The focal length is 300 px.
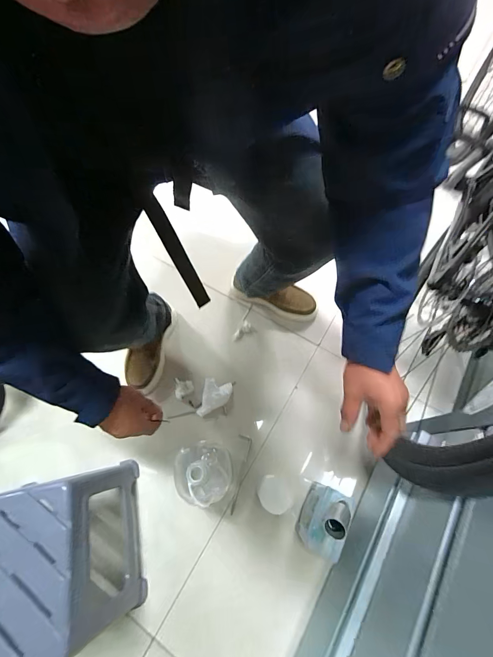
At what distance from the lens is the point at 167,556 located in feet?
2.222

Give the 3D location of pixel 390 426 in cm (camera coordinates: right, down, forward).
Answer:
(19.6, 13.3, 40.1)

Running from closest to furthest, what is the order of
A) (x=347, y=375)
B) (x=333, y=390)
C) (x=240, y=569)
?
(x=347, y=375) → (x=240, y=569) → (x=333, y=390)

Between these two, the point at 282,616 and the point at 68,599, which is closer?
the point at 68,599

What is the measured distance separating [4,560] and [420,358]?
2.991 ft

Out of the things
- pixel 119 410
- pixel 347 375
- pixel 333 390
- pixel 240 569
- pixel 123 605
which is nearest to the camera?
pixel 347 375

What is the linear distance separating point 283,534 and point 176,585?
0.854ft

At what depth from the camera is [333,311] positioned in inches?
35.29

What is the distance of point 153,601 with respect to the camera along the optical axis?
2.061 feet

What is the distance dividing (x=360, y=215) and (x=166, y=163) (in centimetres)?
30.2

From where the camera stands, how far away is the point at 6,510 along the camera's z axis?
19.58 inches

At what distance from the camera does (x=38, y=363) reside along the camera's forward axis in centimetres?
36.9

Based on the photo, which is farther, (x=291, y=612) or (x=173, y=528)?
(x=173, y=528)

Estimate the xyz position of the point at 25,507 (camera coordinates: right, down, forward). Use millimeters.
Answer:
(-374, 302, 501)

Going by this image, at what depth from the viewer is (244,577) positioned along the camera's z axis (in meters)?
0.675

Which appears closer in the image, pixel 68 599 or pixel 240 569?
pixel 68 599

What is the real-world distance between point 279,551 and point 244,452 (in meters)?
0.231

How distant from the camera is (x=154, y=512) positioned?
716 millimetres

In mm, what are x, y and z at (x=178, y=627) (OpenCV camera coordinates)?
(-140, 616, 610)

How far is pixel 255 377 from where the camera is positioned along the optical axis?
2.779 feet

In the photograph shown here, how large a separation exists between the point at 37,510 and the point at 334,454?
2.184 ft

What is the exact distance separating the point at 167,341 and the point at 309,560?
0.653m

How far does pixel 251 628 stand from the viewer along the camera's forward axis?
61.8 cm
